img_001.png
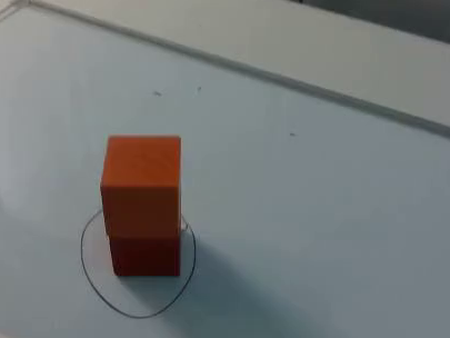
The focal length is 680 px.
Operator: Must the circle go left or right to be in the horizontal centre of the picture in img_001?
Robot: Right.
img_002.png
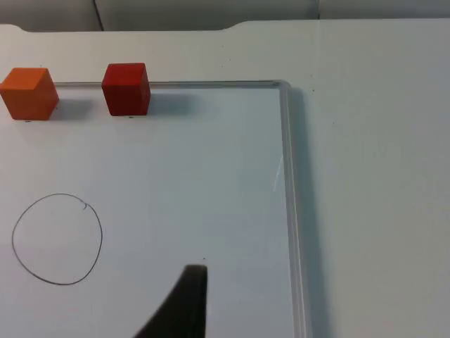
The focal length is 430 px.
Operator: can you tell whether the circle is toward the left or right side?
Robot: Left.
